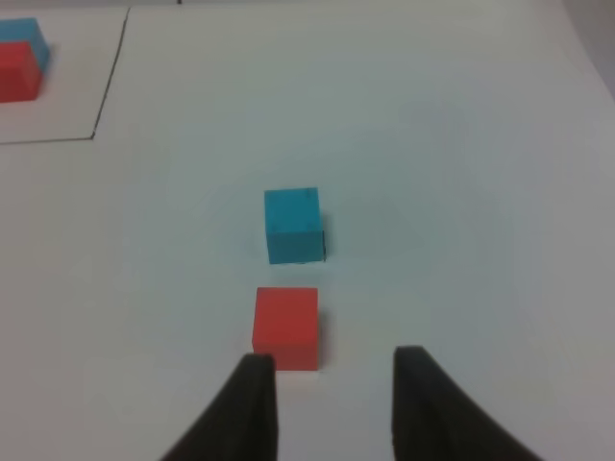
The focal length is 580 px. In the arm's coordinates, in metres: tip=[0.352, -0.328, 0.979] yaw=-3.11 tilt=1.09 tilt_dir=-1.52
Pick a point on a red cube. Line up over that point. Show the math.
Red cube: pixel (285, 327)
Spot straight below the gripper: below the picture
Offset right in the picture ≈ -0.025 m
Offset up in the picture ≈ 0.137 m
Picture right, in the arm's axes = (cos(yaw), sin(yaw)) = (cos(-3.11), sin(-3.11)) = (-1.000, -0.032)
Picture up, in the arm's axes = (-sin(yaw), cos(yaw)) = (0.032, -1.000)
Move = offset right × picture right + offset up × picture up = -0.025 × (-1.000, -0.032) + 0.137 × (0.032, -1.000) = (0.029, -0.136) m
Goal = tip + move = (0.352, -0.328) + (0.029, -0.136) = (0.381, -0.464) m
Length of the move = √(0.029² + (-0.136)²) = 0.139 m
Lined up already (within 0.02 m)? 0.139 ≥ 0.02, so no
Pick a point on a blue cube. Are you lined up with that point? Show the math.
Blue cube: pixel (295, 224)
Spot straight below the gripper: below the picture
Offset right in the picture ≈ -0.019 m
Offset up in the picture ≈ 0.219 m
Picture right, in the arm's axes = (cos(yaw), sin(yaw)) = (cos(-3.11), sin(-3.11)) = (-1.000, -0.032)
Picture up, in the arm's axes = (-sin(yaw), cos(yaw)) = (0.032, -1.000)
Move = offset right × picture right + offset up × picture up = -0.019 × (-1.000, -0.032) + 0.219 × (0.032, -1.000) = (0.026, -0.218) m
Goal = tip + move = (0.352, -0.328) + (0.026, -0.218) = (0.378, -0.546) m
Length of the move = √(0.026² + (-0.218)²) = 0.220 m
Lined up (within 0.02 m)? 0.220 ≥ 0.02, so no
